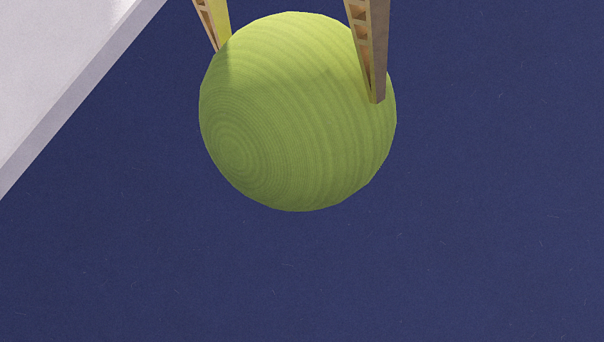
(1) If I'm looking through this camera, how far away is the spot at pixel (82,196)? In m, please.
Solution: approx. 1.64 m
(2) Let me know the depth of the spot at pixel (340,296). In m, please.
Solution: approx. 1.58 m
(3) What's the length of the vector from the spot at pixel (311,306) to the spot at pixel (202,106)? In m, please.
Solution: approx. 0.92 m
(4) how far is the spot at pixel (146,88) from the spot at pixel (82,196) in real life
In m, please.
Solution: approx. 0.13 m
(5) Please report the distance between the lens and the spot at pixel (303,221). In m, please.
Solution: approx. 1.62 m
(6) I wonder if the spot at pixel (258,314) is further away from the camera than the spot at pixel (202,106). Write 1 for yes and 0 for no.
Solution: 1
